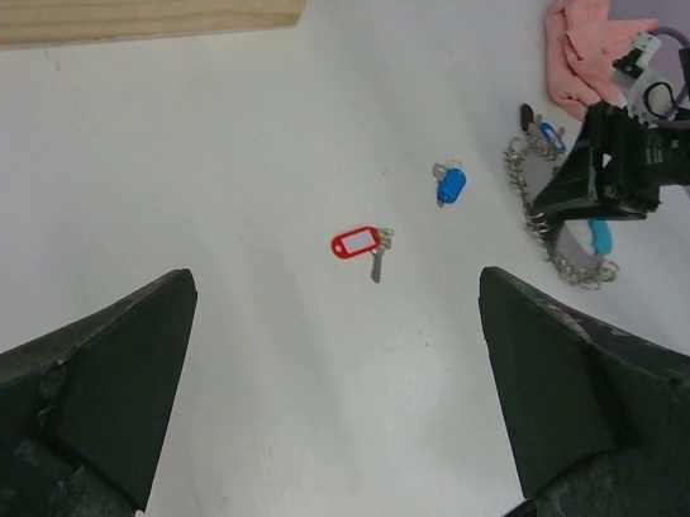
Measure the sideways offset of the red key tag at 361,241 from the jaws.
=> 2.1 cm to the right.
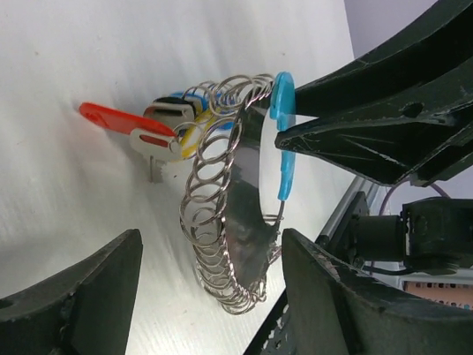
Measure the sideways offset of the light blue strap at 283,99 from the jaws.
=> 4.1 cm to the right.
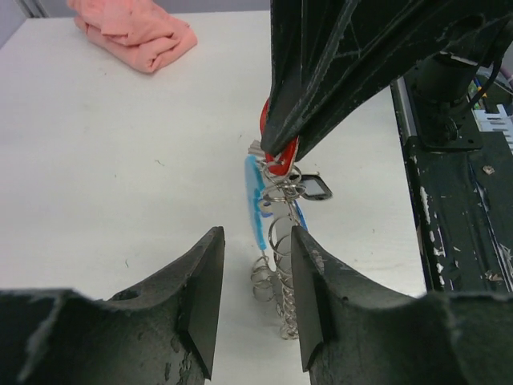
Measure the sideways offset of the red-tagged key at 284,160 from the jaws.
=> 1.2 cm to the right.
